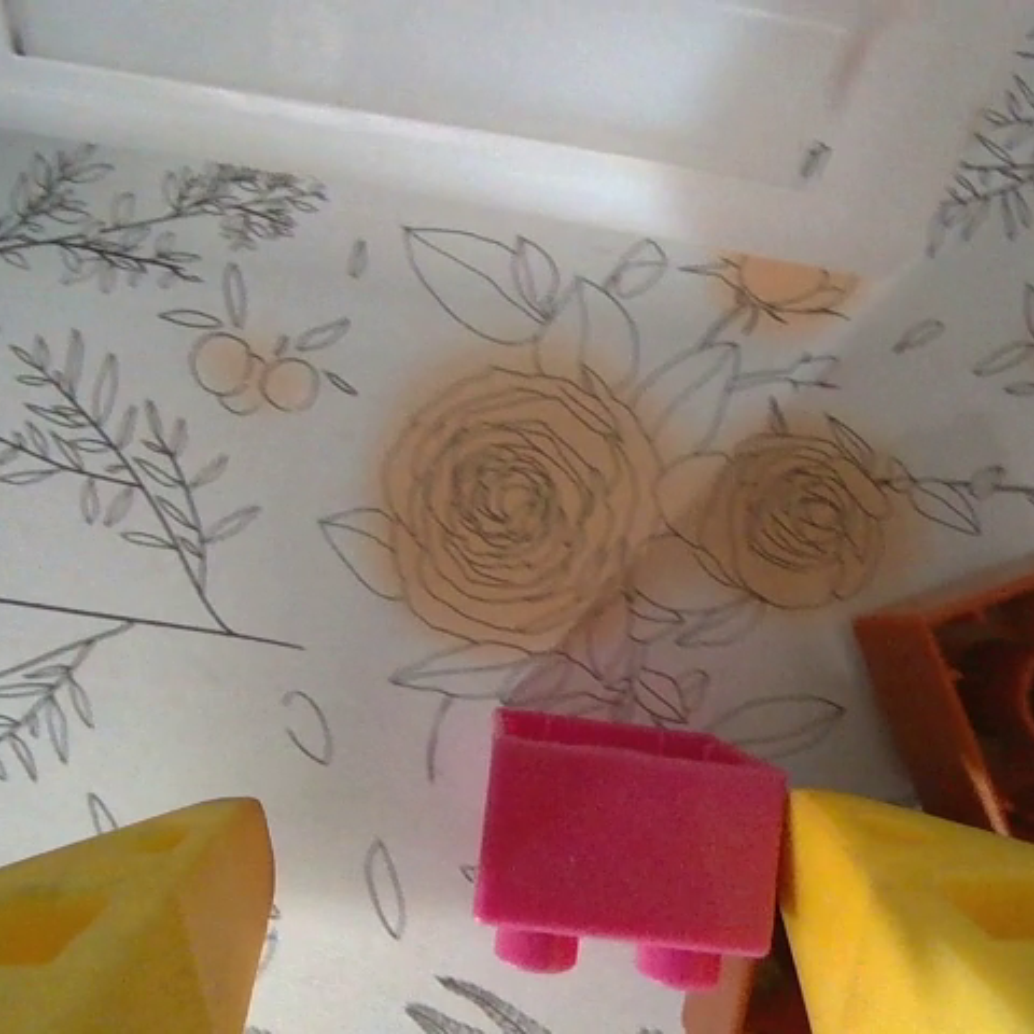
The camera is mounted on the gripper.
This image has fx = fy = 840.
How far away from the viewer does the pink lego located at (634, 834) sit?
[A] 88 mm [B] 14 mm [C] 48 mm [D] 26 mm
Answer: A
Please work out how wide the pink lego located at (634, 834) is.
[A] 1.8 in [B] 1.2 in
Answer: B
